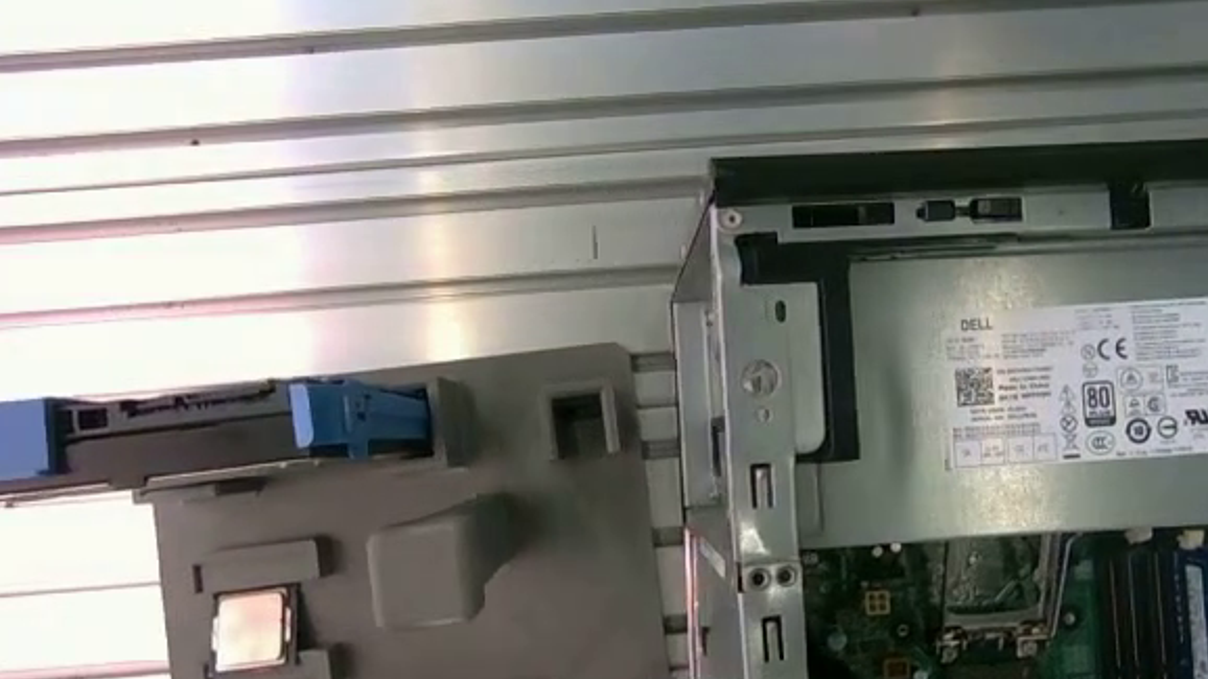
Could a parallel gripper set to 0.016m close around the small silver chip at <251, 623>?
No.
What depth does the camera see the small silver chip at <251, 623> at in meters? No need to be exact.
Close to 0.35m.
